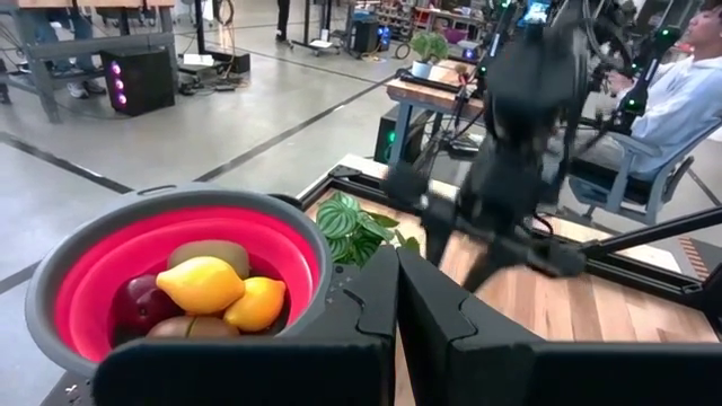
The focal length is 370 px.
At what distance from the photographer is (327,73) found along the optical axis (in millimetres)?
5033

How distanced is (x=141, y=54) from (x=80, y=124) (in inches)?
28.97

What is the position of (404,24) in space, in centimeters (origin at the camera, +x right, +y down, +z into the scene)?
(63.8, -281.8, 563.2)

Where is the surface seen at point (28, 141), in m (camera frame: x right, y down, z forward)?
(-2.272, -0.439, 2.456)

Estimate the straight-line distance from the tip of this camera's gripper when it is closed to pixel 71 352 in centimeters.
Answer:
20.4

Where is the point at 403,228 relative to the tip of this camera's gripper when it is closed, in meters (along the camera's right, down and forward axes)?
(0.069, 0.025, 0.612)

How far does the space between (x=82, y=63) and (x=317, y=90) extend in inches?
89.08

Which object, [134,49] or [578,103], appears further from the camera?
[134,49]

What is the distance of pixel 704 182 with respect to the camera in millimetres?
3334

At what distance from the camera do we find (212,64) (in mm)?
3915

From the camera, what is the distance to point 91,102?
124.04 inches

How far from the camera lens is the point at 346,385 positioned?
0.116 ft

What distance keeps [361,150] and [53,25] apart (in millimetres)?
2557

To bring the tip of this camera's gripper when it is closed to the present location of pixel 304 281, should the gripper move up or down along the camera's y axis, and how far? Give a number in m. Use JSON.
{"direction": "down", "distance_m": 0.046}

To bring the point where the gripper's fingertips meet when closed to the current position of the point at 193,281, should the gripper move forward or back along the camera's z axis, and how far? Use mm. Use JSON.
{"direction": "forward", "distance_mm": 158}

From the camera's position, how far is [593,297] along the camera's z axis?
624 mm

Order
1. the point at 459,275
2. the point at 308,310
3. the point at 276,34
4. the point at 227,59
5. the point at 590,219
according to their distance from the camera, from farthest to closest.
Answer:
the point at 276,34 → the point at 227,59 → the point at 590,219 → the point at 459,275 → the point at 308,310

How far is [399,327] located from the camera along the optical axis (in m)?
0.094

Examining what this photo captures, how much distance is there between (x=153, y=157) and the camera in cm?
252.5

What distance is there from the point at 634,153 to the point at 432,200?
1.655 m

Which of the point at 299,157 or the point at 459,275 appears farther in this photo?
the point at 299,157

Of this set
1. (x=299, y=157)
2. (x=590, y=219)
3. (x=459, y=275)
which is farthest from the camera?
(x=299, y=157)

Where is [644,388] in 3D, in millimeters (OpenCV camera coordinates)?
(28, 18, 36)

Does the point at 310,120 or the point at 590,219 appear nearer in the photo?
the point at 590,219

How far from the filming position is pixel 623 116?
1517 millimetres

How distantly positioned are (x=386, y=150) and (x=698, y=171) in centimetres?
330.5

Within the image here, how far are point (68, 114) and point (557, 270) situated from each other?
12.077ft
